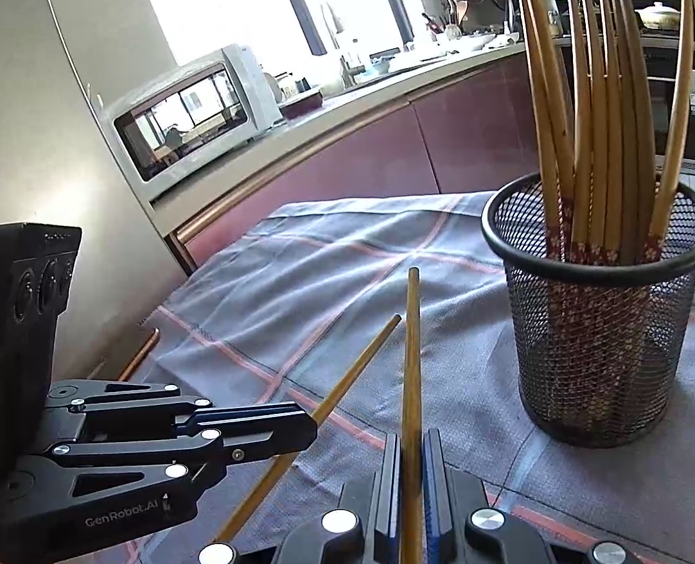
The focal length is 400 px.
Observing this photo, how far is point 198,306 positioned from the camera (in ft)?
1.351

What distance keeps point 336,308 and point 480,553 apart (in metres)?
0.239

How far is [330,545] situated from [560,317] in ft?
0.319

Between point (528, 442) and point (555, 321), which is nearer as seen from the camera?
point (555, 321)

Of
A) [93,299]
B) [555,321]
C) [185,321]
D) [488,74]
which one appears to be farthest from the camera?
[488,74]

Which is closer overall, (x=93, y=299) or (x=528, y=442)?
(x=528, y=442)

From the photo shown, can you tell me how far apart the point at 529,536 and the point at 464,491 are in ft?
0.075

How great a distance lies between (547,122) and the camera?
0.144 metres

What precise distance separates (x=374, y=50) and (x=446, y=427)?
216.7cm

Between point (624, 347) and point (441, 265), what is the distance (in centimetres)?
18.9

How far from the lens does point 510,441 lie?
6.07 inches

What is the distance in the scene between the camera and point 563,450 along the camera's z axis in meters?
0.143

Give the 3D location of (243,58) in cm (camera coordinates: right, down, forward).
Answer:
(-25.9, -53.1, 80.3)

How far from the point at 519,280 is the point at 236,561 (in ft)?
0.388

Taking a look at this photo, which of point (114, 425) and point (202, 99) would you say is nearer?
point (114, 425)

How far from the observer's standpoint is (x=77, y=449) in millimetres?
106

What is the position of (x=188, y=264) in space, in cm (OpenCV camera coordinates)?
(-28.0, -3.9, 65.8)

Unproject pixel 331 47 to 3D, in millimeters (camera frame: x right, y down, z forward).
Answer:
(-113, -1061, 1556)

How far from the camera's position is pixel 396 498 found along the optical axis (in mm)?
80

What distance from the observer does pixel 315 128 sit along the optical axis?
2.615 feet

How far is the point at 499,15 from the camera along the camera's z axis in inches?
76.95

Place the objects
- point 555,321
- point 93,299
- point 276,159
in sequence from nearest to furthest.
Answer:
point 555,321, point 93,299, point 276,159

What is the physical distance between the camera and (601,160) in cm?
13.6
